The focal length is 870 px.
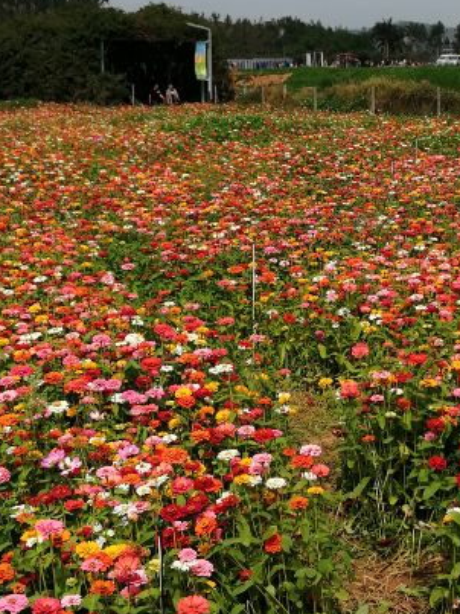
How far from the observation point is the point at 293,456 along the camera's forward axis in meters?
3.52

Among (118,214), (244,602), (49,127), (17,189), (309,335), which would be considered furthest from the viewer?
(49,127)

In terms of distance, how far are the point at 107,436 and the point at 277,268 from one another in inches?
118

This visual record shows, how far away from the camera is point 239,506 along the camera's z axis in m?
3.26

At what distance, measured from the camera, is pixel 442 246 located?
21.2 ft

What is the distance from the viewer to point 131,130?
15.8 m

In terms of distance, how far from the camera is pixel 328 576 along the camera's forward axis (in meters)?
3.20

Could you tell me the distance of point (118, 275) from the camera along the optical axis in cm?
638

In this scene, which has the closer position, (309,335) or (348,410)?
(348,410)

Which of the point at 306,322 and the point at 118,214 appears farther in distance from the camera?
the point at 118,214

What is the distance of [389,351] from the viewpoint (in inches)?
180

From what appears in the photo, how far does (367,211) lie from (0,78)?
28077 mm

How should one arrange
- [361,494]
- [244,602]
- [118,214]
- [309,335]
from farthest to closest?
[118,214], [309,335], [361,494], [244,602]

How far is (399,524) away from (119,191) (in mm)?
6388

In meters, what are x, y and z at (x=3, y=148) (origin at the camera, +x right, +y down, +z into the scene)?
(-3.45, -2.46, 13.48)

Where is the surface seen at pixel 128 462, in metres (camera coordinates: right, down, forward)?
(-0.36, 0.55, 3.34)

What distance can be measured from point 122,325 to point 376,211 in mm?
3684

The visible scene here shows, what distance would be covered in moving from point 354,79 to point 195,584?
39936 millimetres

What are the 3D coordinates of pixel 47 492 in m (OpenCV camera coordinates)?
(-0.61, 0.62, 3.17)

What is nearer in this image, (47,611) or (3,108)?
(47,611)

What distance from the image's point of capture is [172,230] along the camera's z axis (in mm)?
7343

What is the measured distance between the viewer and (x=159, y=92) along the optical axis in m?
30.1

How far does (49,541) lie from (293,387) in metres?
2.09
